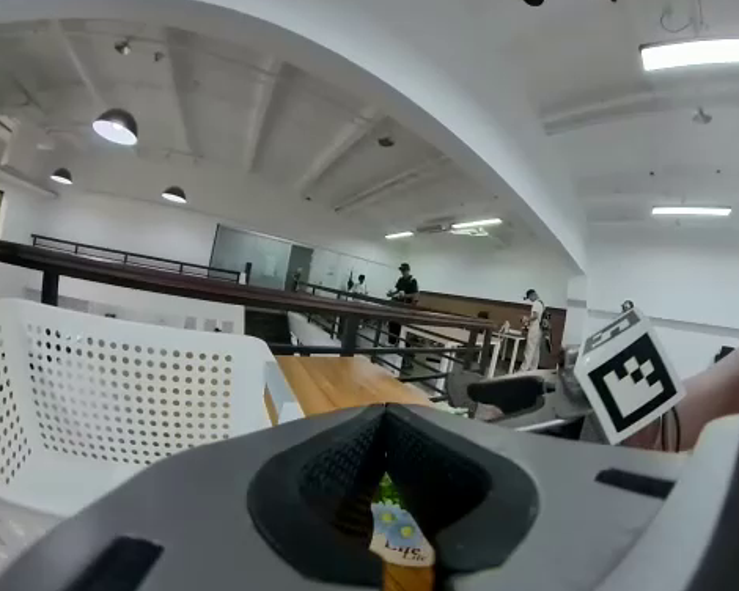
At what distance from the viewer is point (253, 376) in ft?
0.91

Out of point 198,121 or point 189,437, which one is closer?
point 189,437

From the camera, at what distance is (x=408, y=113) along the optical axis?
1212 mm

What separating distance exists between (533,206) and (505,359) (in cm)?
375.7

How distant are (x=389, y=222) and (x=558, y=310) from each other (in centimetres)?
480.8

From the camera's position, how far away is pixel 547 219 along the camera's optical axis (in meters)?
2.26

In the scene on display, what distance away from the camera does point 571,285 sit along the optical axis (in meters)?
3.81

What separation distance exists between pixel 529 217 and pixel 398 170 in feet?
9.47

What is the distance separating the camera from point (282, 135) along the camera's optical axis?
3867 millimetres

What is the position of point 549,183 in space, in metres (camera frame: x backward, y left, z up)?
(-2.369, -2.273, 1.428)

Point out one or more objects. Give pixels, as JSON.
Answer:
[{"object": "basket", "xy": [87, 379]}]

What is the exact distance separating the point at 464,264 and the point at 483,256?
522 mm

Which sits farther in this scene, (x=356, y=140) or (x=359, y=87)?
(x=356, y=140)

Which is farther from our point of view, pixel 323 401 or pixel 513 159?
pixel 513 159

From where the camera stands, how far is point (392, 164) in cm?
409.6

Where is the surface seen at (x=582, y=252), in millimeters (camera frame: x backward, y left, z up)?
(-3367, -3877, 776)

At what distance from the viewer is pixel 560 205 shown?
260.9 cm

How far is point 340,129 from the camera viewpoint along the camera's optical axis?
3.50 meters
